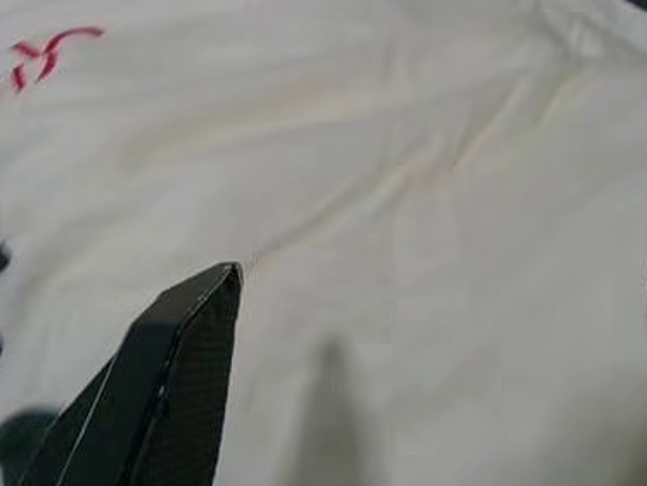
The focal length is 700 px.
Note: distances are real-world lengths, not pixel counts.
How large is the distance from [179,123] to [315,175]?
4.6 cm

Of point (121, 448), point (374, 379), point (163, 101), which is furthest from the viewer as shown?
point (163, 101)

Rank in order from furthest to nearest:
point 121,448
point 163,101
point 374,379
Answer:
point 163,101 > point 374,379 > point 121,448

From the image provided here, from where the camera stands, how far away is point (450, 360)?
0.137m

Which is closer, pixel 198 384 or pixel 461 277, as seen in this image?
pixel 198 384

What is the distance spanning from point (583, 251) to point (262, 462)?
7.5 centimetres

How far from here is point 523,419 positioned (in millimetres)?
124

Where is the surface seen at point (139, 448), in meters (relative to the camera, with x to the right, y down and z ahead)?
(-0.018, 0.021, 0.075)

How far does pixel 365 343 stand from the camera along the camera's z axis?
0.479 ft

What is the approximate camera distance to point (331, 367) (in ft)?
0.475

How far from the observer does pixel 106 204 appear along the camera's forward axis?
0.183 m

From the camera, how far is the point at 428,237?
159mm

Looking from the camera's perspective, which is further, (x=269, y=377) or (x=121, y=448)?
(x=269, y=377)

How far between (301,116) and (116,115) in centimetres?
5.3

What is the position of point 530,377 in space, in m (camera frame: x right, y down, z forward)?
(0.038, 0.024, 0.127)

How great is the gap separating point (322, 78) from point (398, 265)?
0.068 m

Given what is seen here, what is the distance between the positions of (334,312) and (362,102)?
66mm

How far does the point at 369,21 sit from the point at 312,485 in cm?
14.1

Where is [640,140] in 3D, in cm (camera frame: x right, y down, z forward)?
(7.2, -2.3, 15.2)

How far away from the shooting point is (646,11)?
0.279 m

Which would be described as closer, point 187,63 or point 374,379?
point 374,379

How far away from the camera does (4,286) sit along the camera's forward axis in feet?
0.588

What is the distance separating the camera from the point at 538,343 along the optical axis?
0.130m
